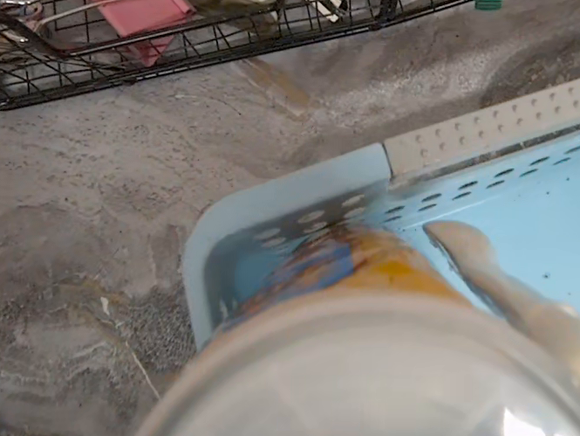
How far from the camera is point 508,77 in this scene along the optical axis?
254 mm

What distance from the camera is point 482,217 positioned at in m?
0.239

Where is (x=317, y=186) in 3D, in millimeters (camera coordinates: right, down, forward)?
(8, -9, 160)

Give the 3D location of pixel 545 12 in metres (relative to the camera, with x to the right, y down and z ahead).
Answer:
(0.121, -0.091, 0.255)

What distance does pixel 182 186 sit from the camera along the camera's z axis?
0.264 meters

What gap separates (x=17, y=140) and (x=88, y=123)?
3.1cm

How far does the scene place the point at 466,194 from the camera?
210 millimetres

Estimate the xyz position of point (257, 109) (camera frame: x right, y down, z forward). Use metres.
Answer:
(-0.013, -0.046, 0.264)

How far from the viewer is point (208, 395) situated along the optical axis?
0.068 metres

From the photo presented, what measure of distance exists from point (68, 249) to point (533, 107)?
7.77 inches

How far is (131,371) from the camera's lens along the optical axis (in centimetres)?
25.8

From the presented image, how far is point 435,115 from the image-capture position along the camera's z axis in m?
0.256

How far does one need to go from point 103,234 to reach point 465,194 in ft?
0.501

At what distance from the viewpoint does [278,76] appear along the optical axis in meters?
0.265

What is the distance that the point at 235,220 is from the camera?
165mm
